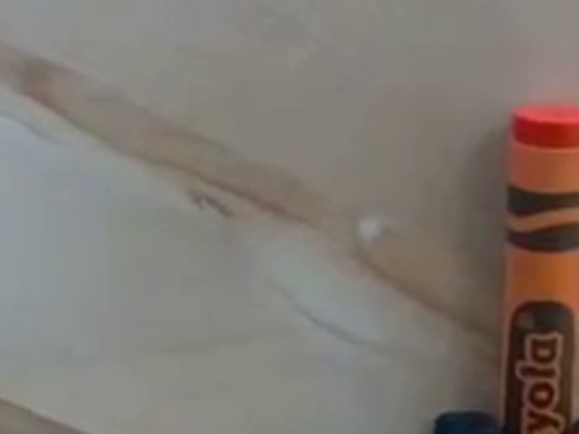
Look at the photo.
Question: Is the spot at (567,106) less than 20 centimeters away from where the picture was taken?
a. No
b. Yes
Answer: b

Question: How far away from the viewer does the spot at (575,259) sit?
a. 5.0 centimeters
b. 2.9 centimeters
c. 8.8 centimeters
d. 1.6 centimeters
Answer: c

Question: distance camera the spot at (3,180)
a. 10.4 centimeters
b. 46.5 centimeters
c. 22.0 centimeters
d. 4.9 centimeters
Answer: a

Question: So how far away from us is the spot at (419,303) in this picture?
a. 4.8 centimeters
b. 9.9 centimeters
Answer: b

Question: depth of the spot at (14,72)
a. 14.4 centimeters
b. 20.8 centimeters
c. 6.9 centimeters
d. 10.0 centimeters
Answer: d

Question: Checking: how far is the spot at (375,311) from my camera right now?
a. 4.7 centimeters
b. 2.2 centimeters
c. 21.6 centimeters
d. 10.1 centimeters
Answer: d

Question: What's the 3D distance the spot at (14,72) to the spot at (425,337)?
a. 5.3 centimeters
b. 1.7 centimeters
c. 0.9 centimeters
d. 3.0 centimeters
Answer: a

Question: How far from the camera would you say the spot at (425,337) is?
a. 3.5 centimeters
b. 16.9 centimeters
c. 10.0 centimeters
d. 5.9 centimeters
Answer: c

